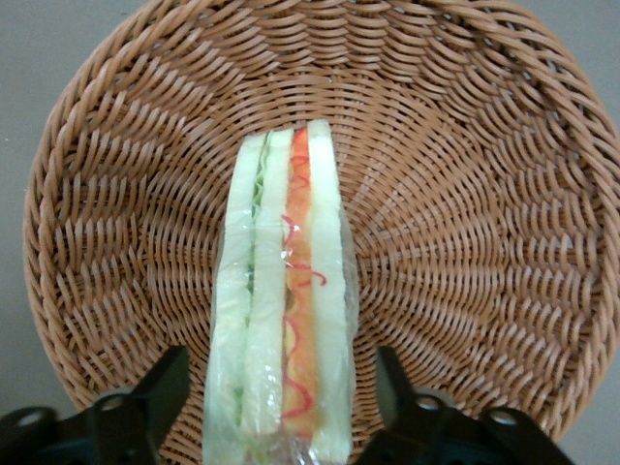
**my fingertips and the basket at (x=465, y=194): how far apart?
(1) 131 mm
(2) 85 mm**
(1) 131 mm

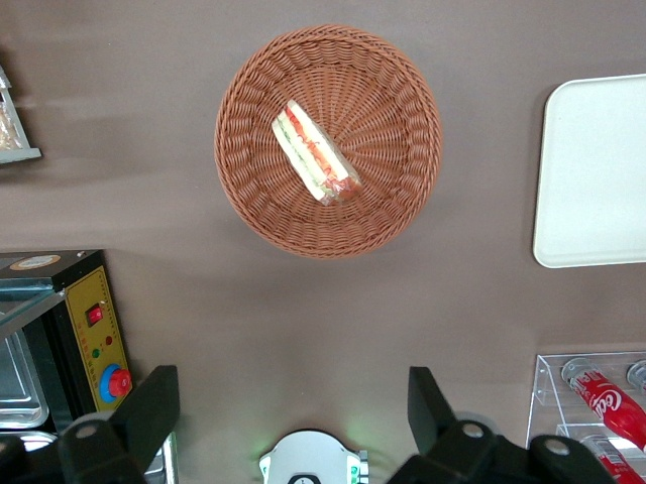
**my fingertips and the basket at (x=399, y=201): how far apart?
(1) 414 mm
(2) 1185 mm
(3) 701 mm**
(1) 414 mm

